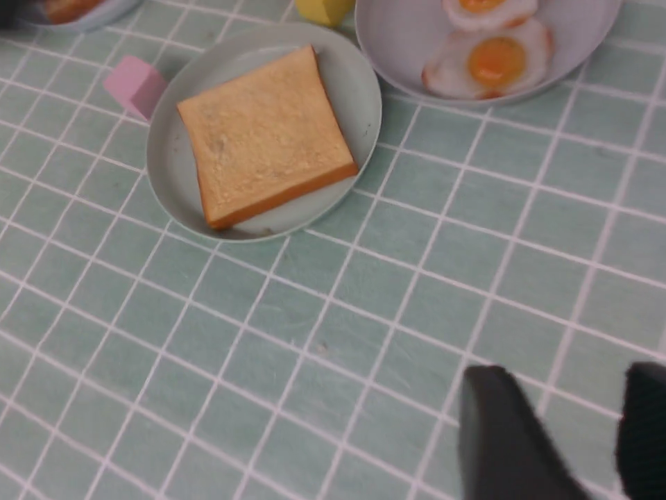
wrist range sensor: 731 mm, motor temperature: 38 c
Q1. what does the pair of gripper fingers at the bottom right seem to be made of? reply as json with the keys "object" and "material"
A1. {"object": "gripper fingers", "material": "black plastic or rubber"}

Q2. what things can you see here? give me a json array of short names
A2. ["slice of bread", "round plate", "fried eggs", "round pan or dish", "pink block", "yellow object", "partly visible plate with food", "tiled surface", "black gripper fingers"]

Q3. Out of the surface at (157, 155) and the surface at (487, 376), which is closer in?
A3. the surface at (487, 376)

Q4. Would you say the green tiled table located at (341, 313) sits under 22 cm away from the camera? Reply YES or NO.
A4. NO

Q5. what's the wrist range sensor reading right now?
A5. the wrist range sensor reads 731 mm.

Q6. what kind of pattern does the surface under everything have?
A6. it has a grid of green squares separated by pale lines.

